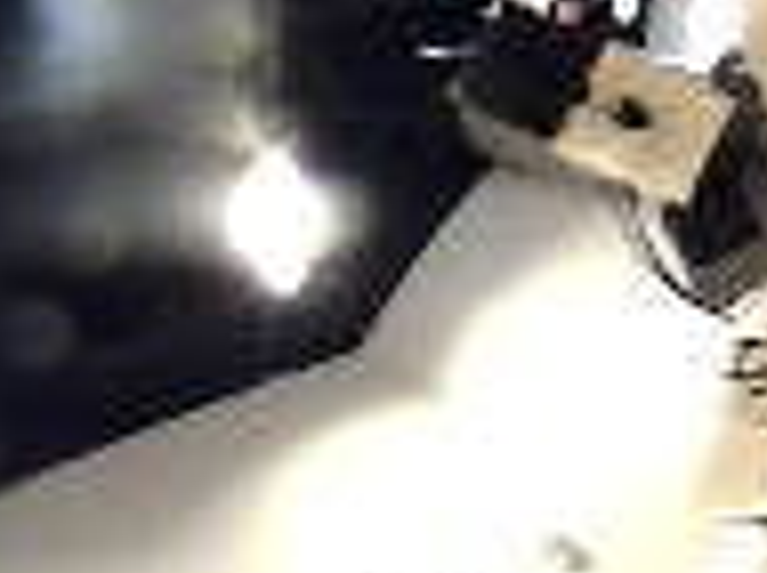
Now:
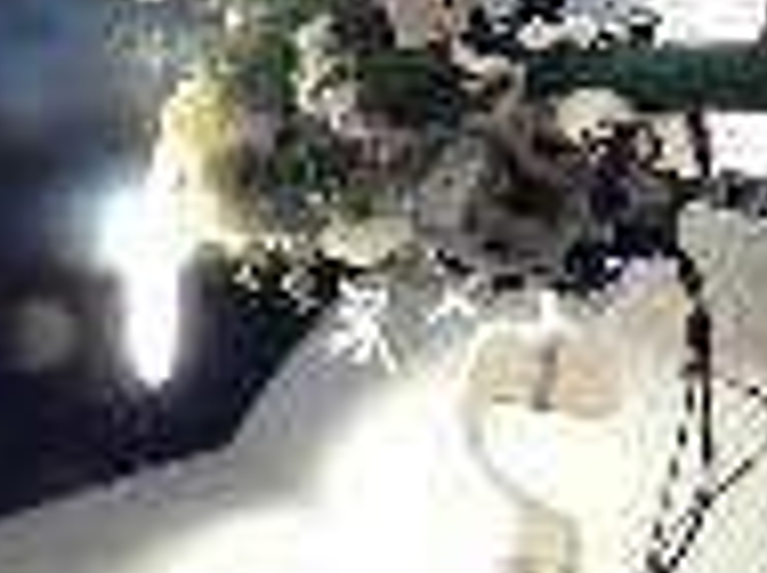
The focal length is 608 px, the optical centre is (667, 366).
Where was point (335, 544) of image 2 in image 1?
[468, 435]
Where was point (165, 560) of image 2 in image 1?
[297, 463]
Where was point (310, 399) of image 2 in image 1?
[440, 299]
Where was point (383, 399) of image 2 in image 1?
[512, 293]
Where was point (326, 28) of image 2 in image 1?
moved
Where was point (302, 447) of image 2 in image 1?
[433, 347]
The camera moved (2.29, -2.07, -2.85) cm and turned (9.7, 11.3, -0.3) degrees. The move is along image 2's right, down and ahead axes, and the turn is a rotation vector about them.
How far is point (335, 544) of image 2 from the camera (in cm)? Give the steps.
In image 1: (468, 435)
Lens distortion: too large to triangulate
Depth ≈ 205.0 cm
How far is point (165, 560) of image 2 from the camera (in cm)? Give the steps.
In image 1: (297, 463)
Lens distortion: too large to triangulate
Depth ≈ 165.6 cm
